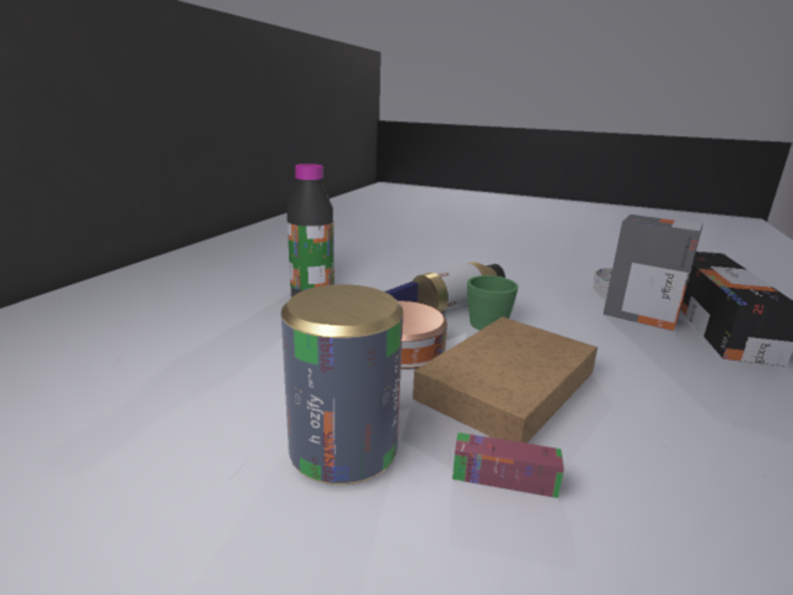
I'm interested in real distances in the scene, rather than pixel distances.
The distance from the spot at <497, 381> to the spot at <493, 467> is 8.5 cm.
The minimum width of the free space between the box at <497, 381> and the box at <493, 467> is 2.1 cm.
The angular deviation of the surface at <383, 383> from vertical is 0°.
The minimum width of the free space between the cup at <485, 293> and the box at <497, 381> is 1.5 cm.
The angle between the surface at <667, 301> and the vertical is 0°.
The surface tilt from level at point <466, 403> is 90°.
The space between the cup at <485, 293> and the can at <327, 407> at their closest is 19.2 cm.
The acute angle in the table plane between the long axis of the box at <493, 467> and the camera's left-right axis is 12°.
